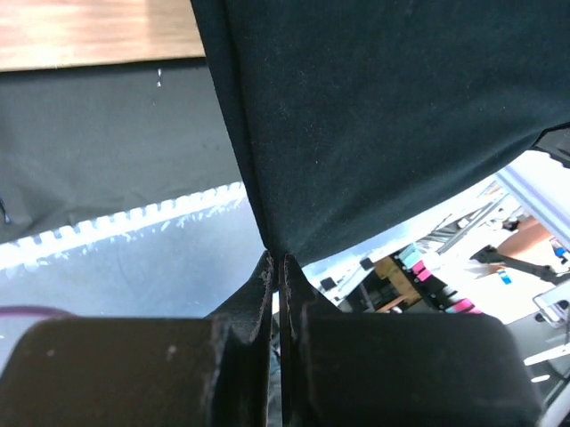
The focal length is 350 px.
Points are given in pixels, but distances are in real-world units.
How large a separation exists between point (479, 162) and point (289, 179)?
158 mm

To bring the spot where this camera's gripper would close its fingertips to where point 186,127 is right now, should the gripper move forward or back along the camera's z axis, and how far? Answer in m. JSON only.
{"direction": "forward", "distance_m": 0.060}

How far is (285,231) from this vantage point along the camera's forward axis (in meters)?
0.156

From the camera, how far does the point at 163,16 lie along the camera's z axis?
0.155 metres

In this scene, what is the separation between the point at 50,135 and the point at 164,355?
179 mm

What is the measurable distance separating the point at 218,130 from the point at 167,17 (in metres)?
0.078

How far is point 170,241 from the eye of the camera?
29.7 centimetres

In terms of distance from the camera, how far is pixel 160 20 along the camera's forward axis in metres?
0.156

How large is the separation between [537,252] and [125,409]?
1402 millimetres

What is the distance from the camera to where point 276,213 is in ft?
0.508

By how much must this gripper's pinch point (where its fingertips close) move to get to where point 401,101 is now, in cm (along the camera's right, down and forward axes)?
(6.6, -8.0, 3.9)

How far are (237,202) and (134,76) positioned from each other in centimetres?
15.1

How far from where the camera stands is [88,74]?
156mm

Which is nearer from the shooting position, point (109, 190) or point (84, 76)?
point (84, 76)

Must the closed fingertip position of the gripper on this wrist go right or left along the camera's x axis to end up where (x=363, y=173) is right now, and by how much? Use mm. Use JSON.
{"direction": "right", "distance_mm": 46}

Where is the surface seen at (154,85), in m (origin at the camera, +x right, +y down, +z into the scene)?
(-0.067, -0.066, 0.178)

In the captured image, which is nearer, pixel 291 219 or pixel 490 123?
pixel 291 219

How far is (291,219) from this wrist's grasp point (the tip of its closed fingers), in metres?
0.020

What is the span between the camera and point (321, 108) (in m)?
0.167

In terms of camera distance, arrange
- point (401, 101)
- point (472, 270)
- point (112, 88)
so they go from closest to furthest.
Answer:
point (112, 88) → point (401, 101) → point (472, 270)

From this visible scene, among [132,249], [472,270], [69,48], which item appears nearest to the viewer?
[69,48]

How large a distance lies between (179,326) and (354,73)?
0.162 metres

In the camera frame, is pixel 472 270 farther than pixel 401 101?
Yes

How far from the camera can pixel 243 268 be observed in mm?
434

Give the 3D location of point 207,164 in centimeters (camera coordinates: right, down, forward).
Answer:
(-5.5, -3.6, 24.5)

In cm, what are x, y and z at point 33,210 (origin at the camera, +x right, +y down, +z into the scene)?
(-14.2, -0.3, 19.5)

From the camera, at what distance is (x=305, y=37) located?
0.148m
